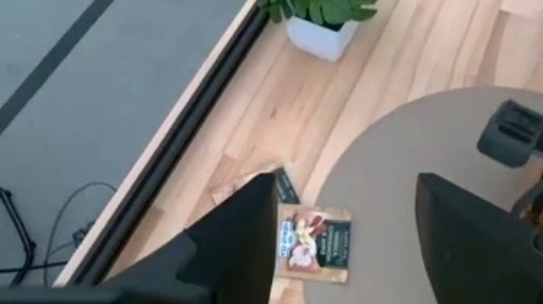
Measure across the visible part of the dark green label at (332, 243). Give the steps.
Physical size ≈ 4.2 cm
Opposite edges: (331, 267), (334, 220)
Size in the image = sqrt((334 - 331)^2 + (267 - 220)^2) = 47 px
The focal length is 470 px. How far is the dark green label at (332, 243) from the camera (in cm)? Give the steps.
Depth = focal length * physical size / size in the image = 470 * 4.2 / 47 = 42.0 cm
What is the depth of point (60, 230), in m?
1.33
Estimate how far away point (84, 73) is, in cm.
160.4
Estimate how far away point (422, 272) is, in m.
0.41
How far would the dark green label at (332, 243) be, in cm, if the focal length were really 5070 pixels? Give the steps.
Depth = focal length * physical size / size in the image = 5070 * 4.2 / 47 = 453.1 cm
